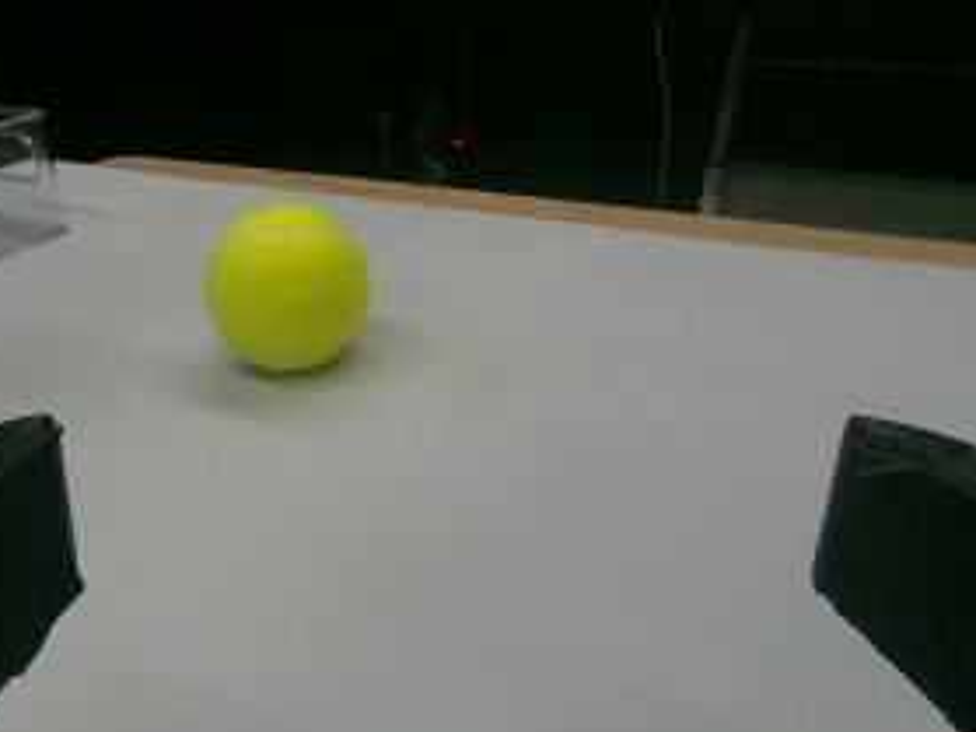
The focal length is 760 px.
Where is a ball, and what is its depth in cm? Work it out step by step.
Location: (285, 264)
Edge pixels: (288, 204), (288, 369)
Span in the image = 369 - 204 = 165 px
Actual span: about 6.2 cm
Distance = focal length * actual span / span in the image = 760 * 6.2 / 165 = 28.6 cm
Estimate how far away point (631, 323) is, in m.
0.338
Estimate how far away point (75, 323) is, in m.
0.368
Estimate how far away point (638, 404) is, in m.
0.284
